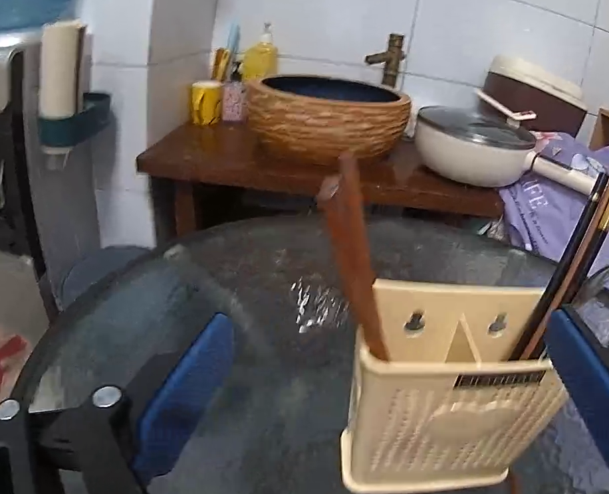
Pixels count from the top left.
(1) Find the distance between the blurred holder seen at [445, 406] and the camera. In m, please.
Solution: 0.203
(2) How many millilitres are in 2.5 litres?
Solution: There are 2,500 millilitres in 2.5 litres.
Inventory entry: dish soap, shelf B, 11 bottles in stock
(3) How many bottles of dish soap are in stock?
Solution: There are 11 bottles of dish soap in stock.
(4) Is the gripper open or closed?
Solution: Wide open
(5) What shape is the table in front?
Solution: Round, with a dark top
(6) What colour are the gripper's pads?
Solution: The gripper's pads are blue.
